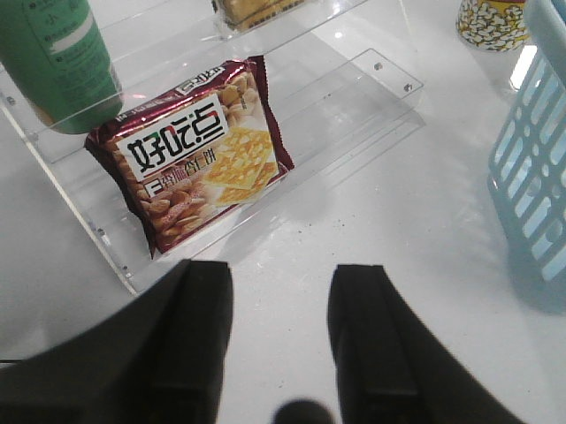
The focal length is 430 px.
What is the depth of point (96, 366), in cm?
6.9
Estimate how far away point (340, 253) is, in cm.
38.2
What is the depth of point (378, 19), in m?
0.57
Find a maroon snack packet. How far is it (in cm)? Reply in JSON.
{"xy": [197, 152], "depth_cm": 33.0}
